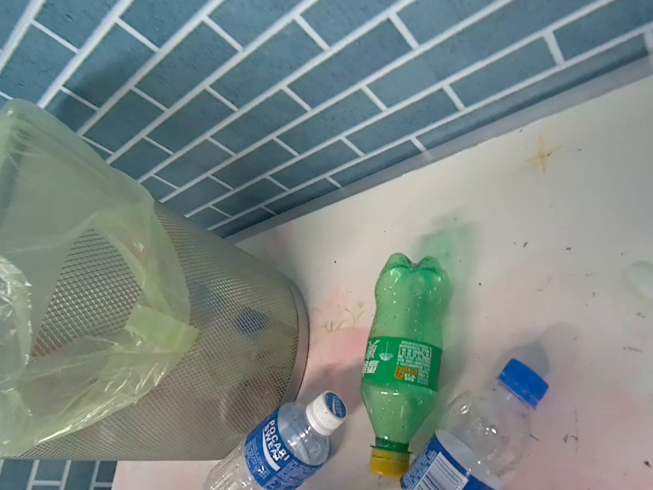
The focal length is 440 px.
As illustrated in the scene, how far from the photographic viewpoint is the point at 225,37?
41.0cm

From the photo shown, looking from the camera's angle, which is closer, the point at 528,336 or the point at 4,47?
the point at 528,336

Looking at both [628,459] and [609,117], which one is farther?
[609,117]

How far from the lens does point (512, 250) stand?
0.353 m

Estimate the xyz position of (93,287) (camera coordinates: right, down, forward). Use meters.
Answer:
(-0.148, 0.028, 0.306)

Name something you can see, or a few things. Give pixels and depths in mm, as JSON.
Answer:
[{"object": "green bottle", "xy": [402, 354], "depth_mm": 321}]

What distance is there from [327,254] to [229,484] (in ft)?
0.797

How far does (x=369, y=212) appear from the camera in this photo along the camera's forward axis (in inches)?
19.35

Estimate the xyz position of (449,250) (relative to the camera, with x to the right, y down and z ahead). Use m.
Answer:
(0.114, 0.007, 0.398)

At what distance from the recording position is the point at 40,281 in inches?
10.26

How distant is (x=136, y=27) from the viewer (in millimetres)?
416

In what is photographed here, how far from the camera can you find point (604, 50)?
1.179ft

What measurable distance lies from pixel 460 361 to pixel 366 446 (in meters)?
0.113

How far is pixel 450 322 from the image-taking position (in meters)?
0.368

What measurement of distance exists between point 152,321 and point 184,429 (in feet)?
0.409

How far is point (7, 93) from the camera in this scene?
0.514m

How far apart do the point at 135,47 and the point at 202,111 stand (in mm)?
78

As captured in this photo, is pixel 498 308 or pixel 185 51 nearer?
pixel 498 308
